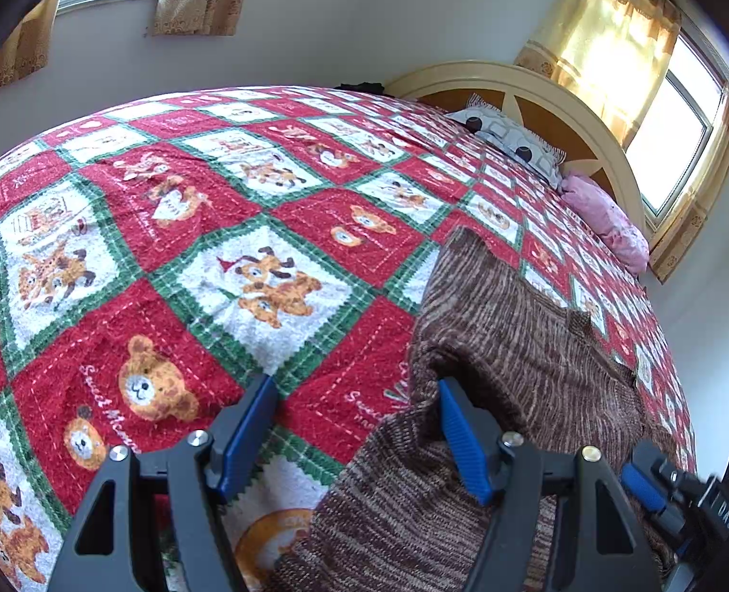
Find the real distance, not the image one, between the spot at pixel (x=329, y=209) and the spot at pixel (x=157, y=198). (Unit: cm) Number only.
12.8

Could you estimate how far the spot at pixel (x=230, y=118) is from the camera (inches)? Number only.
11.1

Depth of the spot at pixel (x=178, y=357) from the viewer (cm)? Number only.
9.9

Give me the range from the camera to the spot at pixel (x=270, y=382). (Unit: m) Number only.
0.102

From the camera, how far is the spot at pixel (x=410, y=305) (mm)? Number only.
177

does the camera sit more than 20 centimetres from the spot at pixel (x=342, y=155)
Yes

